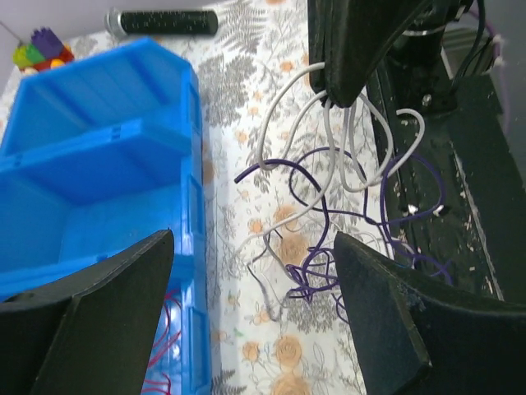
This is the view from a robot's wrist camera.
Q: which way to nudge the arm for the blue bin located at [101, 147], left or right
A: left
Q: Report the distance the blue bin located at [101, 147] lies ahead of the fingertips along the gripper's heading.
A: 19.7cm
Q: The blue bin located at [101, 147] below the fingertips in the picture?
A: no
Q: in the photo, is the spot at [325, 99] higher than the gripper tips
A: yes
